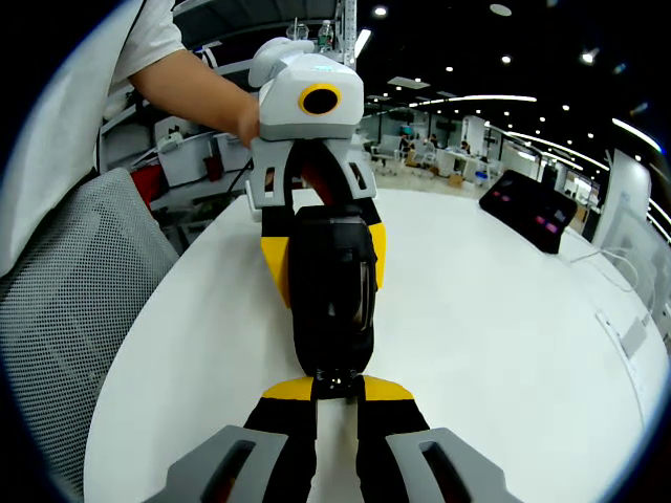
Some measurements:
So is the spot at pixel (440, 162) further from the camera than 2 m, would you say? yes
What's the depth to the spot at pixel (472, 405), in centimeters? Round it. 11 cm
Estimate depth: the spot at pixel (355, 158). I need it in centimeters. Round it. 17 cm
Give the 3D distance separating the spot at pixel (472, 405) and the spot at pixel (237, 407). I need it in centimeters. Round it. 15 cm
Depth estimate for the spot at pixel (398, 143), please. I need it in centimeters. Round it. 452 cm
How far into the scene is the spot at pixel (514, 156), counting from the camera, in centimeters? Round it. 362 cm
